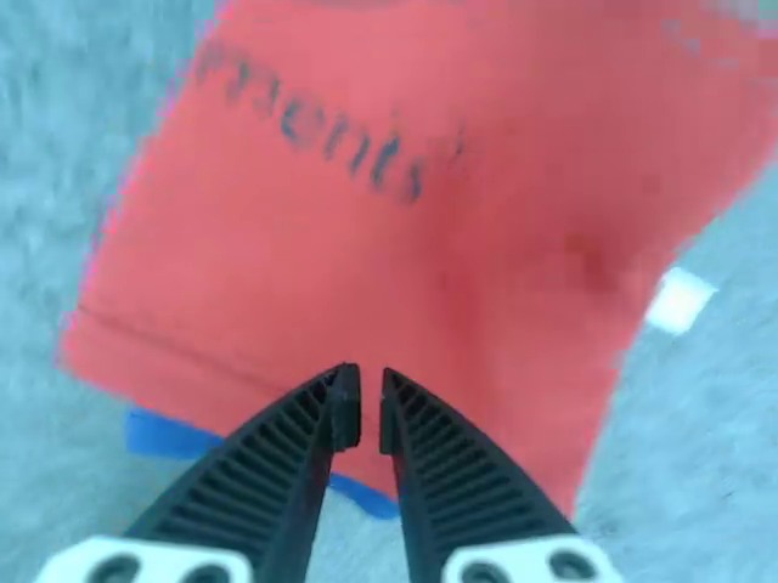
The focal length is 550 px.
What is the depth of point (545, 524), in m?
0.083
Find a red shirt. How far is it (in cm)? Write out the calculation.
Location: (401, 243)
Edges: (172, 110), (652, 293)
Apparent size = √((652 - 172)² + (293 - 110)²) = 514 px
Physical size ≈ 21.8 cm
Depth = focal length · physical size / apparent size = 550 · 21.8 / 514 = 23.3 cm
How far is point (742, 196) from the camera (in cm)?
25.5
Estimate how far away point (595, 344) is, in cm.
24.7
